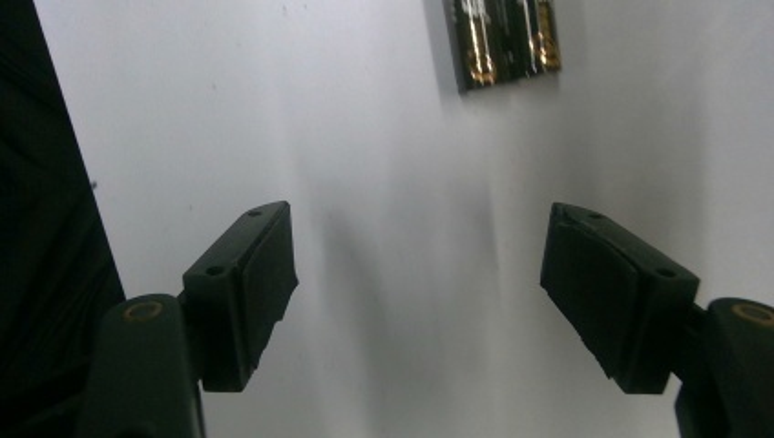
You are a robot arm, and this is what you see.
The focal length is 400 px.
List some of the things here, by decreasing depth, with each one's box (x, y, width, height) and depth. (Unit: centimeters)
black and gold battery: [451, 0, 60, 91]; 10.3 cm
black and gold battery: [513, 0, 49, 77]; 10.2 cm

